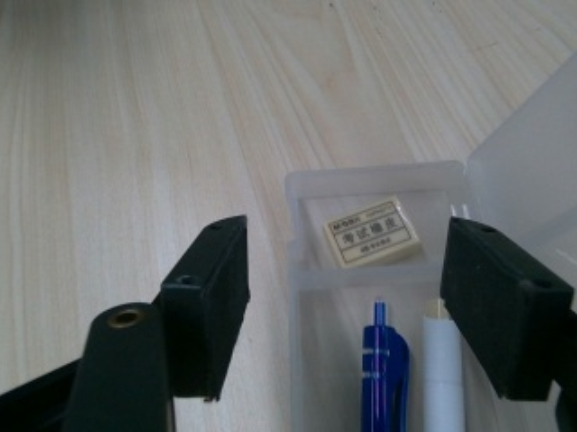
| estimated depth of the blue pen | 5.2 in |
| cream eraser (x, y) | <375, 233> |
| pixel of the white pen | <442, 369> |
